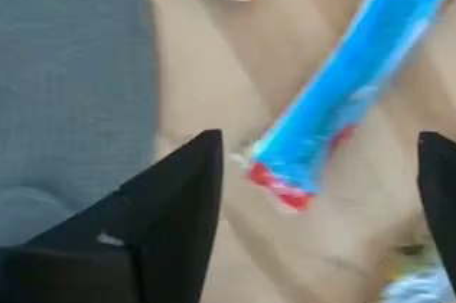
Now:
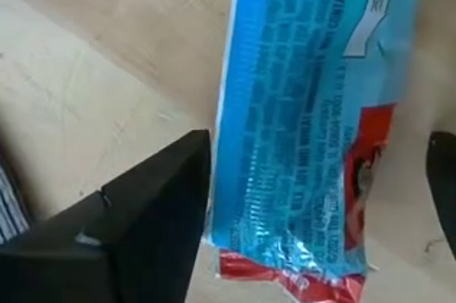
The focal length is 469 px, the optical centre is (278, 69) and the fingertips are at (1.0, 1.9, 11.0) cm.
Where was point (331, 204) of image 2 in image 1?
[319, 155]
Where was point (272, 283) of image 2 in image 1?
[272, 189]
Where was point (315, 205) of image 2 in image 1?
[313, 154]
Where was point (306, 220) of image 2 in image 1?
[307, 158]
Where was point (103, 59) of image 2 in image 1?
[233, 59]
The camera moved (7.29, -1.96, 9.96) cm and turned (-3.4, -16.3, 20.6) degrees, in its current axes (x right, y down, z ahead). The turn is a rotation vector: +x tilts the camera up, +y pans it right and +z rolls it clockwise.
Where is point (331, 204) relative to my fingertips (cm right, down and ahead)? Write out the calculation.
Match in image 1: (319, 155)
Lens distortion: small
With the camera's turn undone = (319, 155) rotated by (3.4, 16.3, -20.6) degrees = (482, 86)
Disparity in x = 482 - 331 = 151 px
Pixels from centre = 482 - 278 = 204 px
Depth = (focal length × move right - pixels from centre × move ahead) / disparity = (469 × 7.29 - 204 × 9.96) / 151 = (3419.01 - 2031.84) / 151 = 1387.17 / 151 = 9.2 cm
Right of the camera = (x - centre x) × depth / focal length = (331 - 278) × 9.2 / 469 = 1.0 cm
Down from the camera = (y - centre y) × depth / focal length = (204 - 69) × 9.2 / 469 = 2.6 cm
From the fingertips = (right, down, depth) - fingertips = (1.0, 2.6, 9.2) - (1.0, 1.9, 11.0) = (0.0, 0.7, -1.8) cm
Between the fingers? yes
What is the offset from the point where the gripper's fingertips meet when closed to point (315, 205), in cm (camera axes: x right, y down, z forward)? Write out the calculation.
Match in image 1: (313, 154)
Lens distortion: small
With the camera's turn undone = (313, 154) rotated by (3.4, 16.3, -20.6) degrees = (476, 87)
Disparity in x = 476 - 315 = 161 px
Pixels from centre = 476 - 278 = 198 px
Depth = (focal length × move right - pixels from centre × move ahead) / disparity = (469 × 7.29 - 198 × 9.96) / 161 = (3419.01 - 1972.08) / 161 = 1446.93 / 161 = 9.0 cm
Right of the camera = (x - centre x) × depth / focal length = (315 - 278) × 9.0 / 469 = 0.7 cm
Down from the camera = (y - centre y) × depth / focal length = (205 - 69) × 9.0 / 469 = 2.6 cm
From the fingertips = (right, down, depth) - fingertips = (0.7, 2.6, 9.0) - (1.0, 1.9, 11.0) = (-0.3, 0.7, -2.0) cm
Between the fingers? yes
